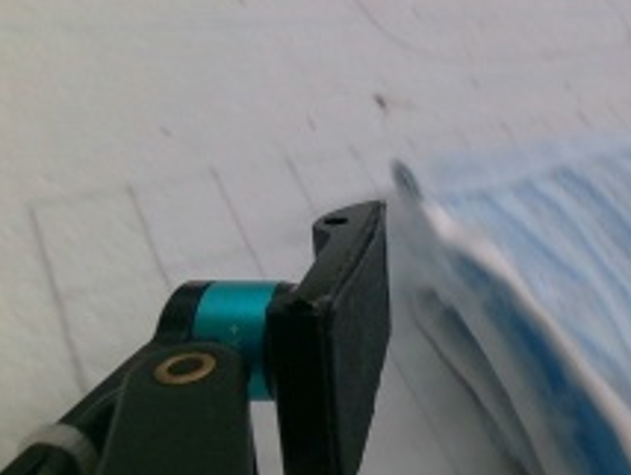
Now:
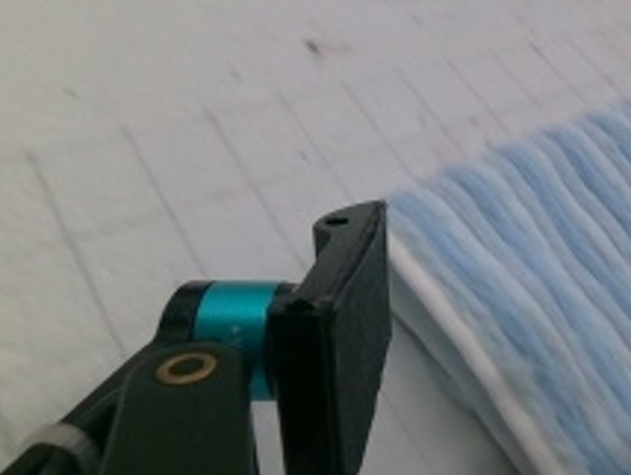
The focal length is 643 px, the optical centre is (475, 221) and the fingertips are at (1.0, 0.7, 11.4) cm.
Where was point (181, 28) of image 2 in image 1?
[264, 76]
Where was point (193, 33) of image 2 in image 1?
[275, 82]
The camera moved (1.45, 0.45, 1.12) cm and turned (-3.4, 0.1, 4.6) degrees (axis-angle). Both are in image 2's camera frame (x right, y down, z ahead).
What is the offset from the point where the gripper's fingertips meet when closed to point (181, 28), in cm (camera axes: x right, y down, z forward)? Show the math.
Match in image 1: (264, 76)
Lens distortion: small
With the camera's turn undone = (264, 76) rotated by (3.4, -0.1, -4.6) degrees = (247, 53)
Disparity in x = 247 - 181 = 66 px
Pixels from centre = 247 - 475 = -228 px
Depth = (focal length * move right - pixels from centre * move ahead) / disparity = (643 * 1.45 - (-228) * 1.12) / 66 = (932.35 - (-255.36)) / 66 = 1187.71 / 66 = 18.0 cm
Right of the camera = (x - centre x) * depth / focal length = (181 - 475) * 18.0 / 643 = -8.2 cm
Down from the camera = (y - centre y) * depth / focal length = (28 - 221) * 18.0 / 643 = -5.4 cm
Offset = (right, down, depth) - fingertips = (-8.2, -5.4, 18.0) - (1.0, 0.7, 11.4) = (-9.2, -6.1, 6.6) cm
Between the fingers? no
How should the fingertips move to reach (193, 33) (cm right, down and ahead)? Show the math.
Match in image 1: (275, 82)
Lens distortion: small
With the camera's turn undone = (275, 82) rotated by (3.4, -0.1, -4.6) degrees = (259, 58)
Disparity in x = 259 - 193 = 66 px
Pixels from centre = 259 - 475 = -216 px
Depth = (focal length * move right - pixels from centre * move ahead) / disparity = (643 * 1.45 - (-216) * 1.12) / 66 = (932.35 - (-241.92)) / 66 = 1174.27 / 66 = 17.8 cm
Right of the camera = (x - centre x) * depth / focal length = (193 - 475) * 17.8 / 643 = -7.8 cm
Down from the camera = (y - centre y) * depth / focal length = (33 - 221) * 17.8 / 643 = -5.2 cm
Offset = (right, down, depth) - fingertips = (-7.8, -5.2, 17.8) - (1.0, 0.7, 11.4) = (-8.8, -5.9, 6.4) cm
Between the fingers? no
